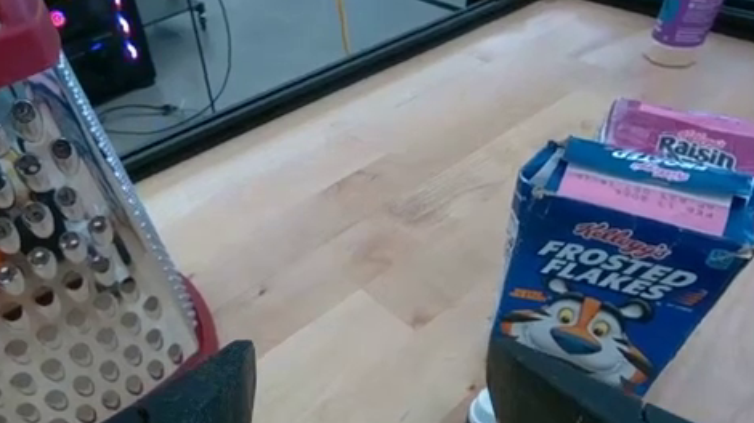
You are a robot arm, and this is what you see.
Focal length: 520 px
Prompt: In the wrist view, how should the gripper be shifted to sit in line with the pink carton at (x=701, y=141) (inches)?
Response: 5.7 inches to the right, 1.2 inches up

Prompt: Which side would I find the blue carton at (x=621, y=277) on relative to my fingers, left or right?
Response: Right

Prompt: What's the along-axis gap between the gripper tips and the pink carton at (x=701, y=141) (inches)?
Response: Roughly 4.7 inches

